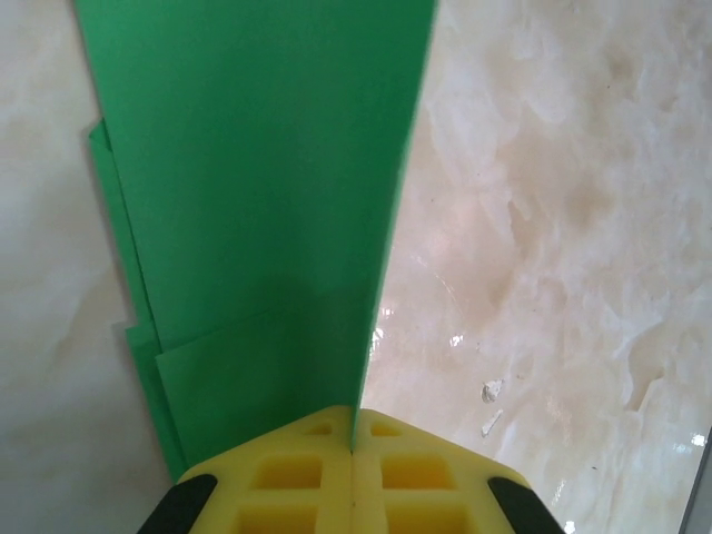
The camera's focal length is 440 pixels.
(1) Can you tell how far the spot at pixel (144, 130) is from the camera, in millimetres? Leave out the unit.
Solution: 86
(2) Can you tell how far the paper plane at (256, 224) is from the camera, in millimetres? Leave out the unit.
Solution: 99
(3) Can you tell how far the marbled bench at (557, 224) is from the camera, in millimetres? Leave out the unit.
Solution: 159
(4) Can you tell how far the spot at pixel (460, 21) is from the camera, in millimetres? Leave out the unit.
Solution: 136
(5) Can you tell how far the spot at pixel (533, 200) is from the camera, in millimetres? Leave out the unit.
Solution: 152
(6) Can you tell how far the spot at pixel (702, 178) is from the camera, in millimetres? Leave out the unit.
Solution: 229
